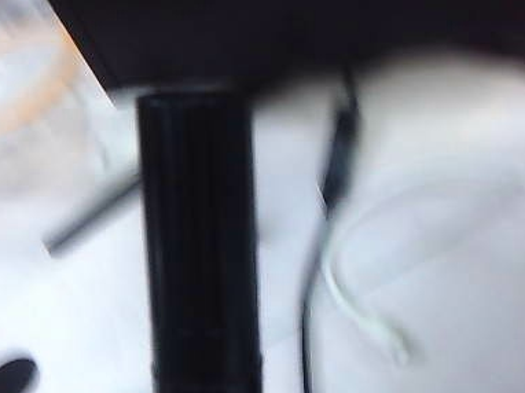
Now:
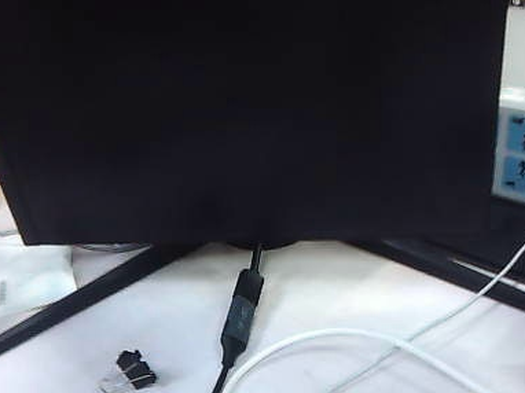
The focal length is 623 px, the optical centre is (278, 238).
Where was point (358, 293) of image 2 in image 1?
[475, 126]
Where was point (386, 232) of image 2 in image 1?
[510, 51]
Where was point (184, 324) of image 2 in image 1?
[285, 177]
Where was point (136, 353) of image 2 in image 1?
hidden
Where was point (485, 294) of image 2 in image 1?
out of view
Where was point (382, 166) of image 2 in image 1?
out of view
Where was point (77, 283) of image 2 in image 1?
hidden
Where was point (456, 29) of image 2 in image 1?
out of view
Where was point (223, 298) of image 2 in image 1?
[324, 145]
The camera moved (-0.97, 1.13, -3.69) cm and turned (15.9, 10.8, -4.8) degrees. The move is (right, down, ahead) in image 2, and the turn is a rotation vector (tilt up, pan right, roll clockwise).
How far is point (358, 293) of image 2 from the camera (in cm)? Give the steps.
In image 1: (475, 126)
Lens distortion: small
Without the rotation = (475, 126) rotated by (-15.9, -10.8, 4.8) degrees = (351, 313)
Disparity in y = 313 - 293 = 20 px
Pixels from centre = 313 - 238 = 75 px
Depth = (focal length * move down - pixels from centre * move ahead) / disparity = (623 * 1.13 - 75 * (-3.69)) / 20 = (703.99 - (-276.75)) / 20 = 980.74 / 20 = 49.0 cm
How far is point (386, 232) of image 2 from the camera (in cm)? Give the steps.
In image 1: (510, 51)
Lens distortion: small
Without the rotation = (510, 51) rotated by (-15.9, -10.8, 4.8) degrees = (384, 248)
Disparity in y = 248 - 232 = 16 px
Pixels from centre = 248 - 238 = 10 px
Depth = (focal length * move down - pixels from centre * move ahead) / disparity = (623 * 1.13 - 10 * (-3.69)) / 16 = (703.99 - (-36.9)) / 16 = 740.89 / 16 = 46.3 cm
